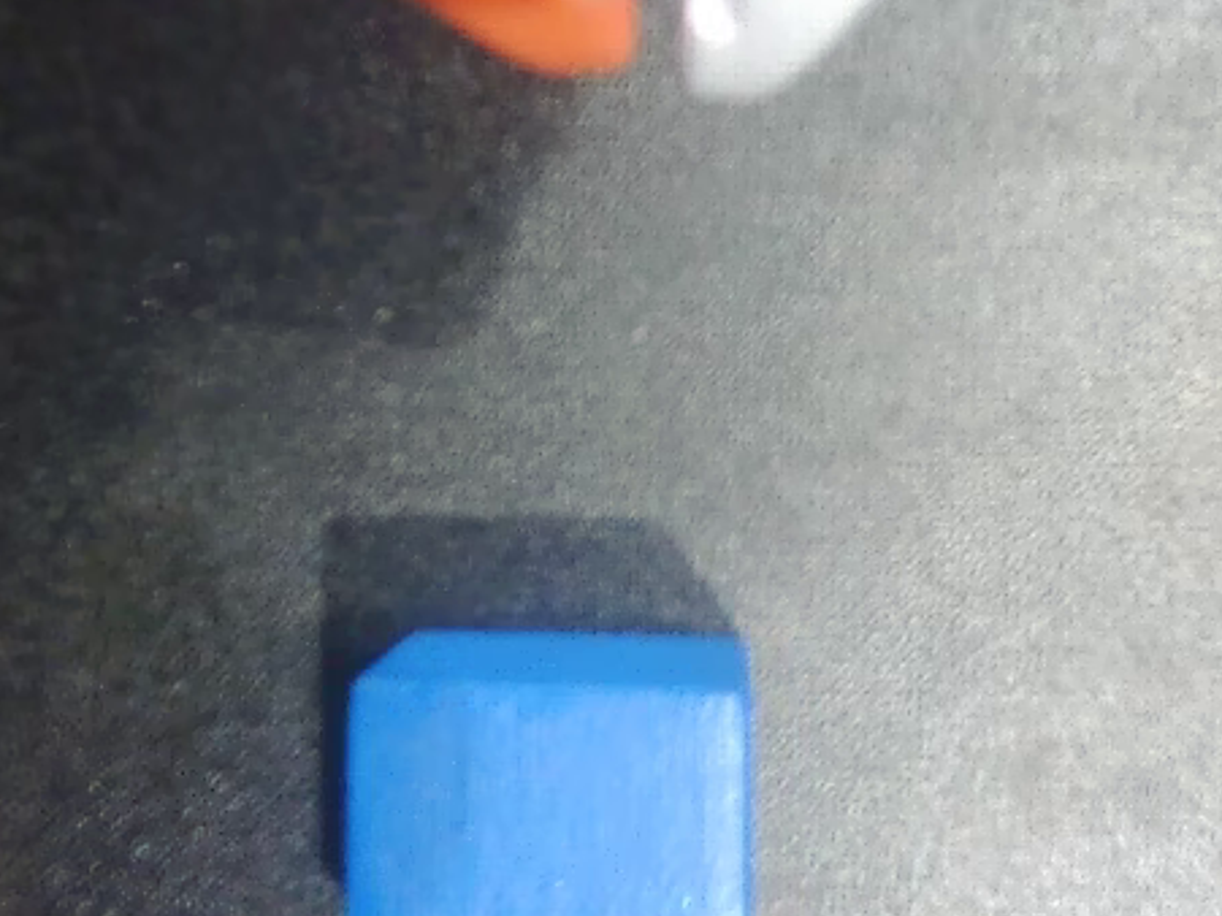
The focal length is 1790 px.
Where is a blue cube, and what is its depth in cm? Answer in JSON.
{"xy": [548, 784], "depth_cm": 14.5}
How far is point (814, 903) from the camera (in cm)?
16.3
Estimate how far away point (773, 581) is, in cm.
16.3
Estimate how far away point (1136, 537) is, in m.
0.162
